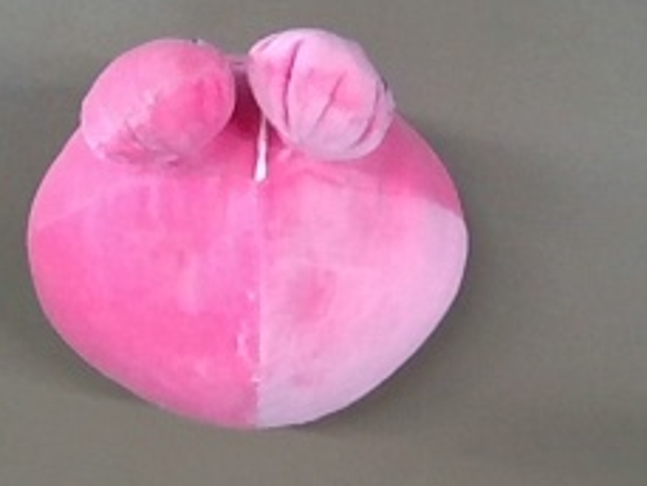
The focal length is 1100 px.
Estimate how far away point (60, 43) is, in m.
0.536
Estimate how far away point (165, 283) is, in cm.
42.7
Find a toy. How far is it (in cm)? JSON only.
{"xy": [247, 235], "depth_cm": 41.4}
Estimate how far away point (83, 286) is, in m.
0.448
